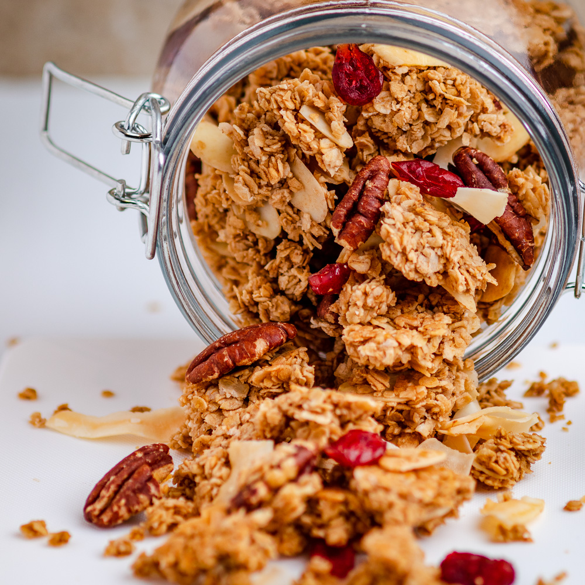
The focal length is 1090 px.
The camera depth at the metal wire clasp @ (128, 137) is 0.259 meters.
Looking through the camera, the pecan half @ (513, 210) is about 0.266 meters away.
The distance separating the metal wire clasp @ (128, 137) and the pecan half @ (513, 210) is roughly 0.095 meters.
The range from the camera to the granola crumb @ (506, 458) is 0.252 meters.
The red dried fruit @ (429, 177) has a depth from the camera of 0.261 meters.
The surface at (429, 464) has a depth from the camera of 0.229 meters.
Relative to the camera, the surface at (540, 384) sits at a depth of 0.295 meters.
